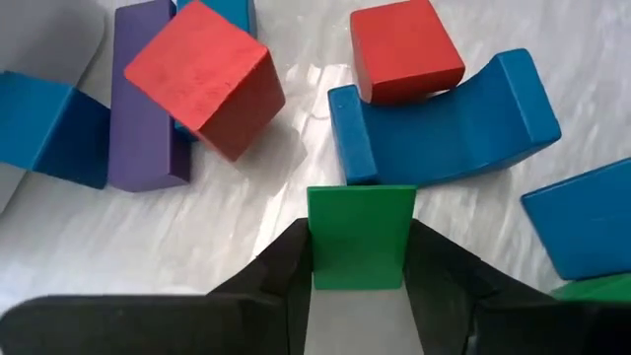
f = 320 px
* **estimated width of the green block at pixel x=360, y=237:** 0.03 metres
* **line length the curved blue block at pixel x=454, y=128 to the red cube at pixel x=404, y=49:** 0.03 metres
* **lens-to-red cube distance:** 0.10 metres
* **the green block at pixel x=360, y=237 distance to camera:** 0.09 metres
